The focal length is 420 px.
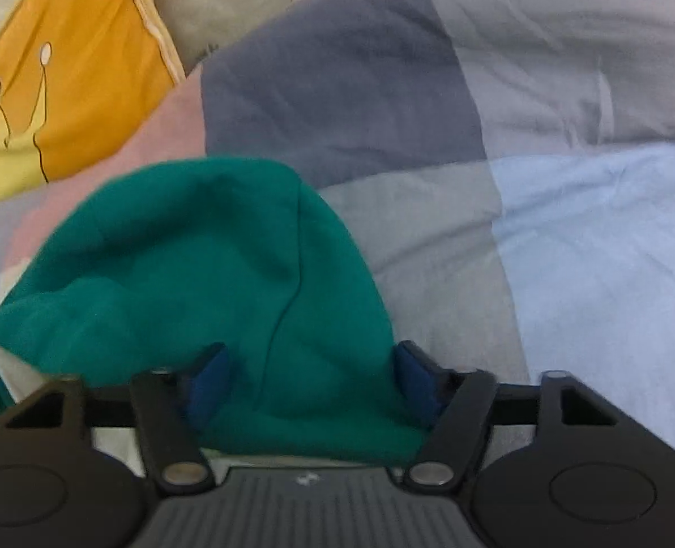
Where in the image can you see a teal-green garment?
[201,265]

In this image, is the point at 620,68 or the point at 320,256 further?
the point at 620,68

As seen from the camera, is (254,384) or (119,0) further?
(119,0)

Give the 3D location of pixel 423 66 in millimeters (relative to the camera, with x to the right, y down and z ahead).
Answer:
(58, -134, 245)

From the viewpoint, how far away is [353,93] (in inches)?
10.23

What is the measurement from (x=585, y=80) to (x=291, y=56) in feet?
0.687

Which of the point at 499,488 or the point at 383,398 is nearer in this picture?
the point at 499,488

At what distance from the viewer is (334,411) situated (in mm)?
133

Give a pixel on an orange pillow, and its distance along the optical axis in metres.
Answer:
[60,72], 0.437 metres

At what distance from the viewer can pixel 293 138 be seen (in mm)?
270

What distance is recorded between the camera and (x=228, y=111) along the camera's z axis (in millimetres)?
298

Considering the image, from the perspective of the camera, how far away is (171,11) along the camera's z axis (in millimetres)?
509

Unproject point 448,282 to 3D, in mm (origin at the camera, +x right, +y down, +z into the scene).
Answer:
(52, 4, 193)

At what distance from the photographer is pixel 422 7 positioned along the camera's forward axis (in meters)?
0.235

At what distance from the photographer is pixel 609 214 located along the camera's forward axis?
0.624 ft

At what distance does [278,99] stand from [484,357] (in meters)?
0.222

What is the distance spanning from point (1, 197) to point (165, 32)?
33.2 cm

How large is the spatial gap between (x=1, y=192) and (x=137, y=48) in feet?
0.956

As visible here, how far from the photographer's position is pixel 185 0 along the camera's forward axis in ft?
1.653
